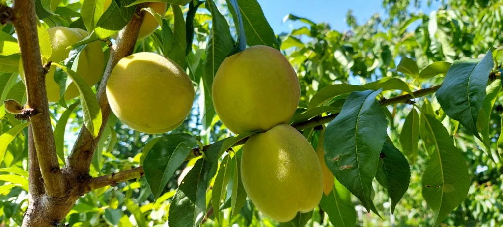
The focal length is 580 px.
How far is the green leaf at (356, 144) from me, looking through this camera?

0.408 meters, roughly.

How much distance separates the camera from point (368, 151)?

The camera is 0.401 meters from point (368, 151).

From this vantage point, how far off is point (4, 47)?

The camera is 0.483 meters from point (4, 47).

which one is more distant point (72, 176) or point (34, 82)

That's point (72, 176).

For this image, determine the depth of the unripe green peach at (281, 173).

Roughly 0.463 meters from the viewpoint.

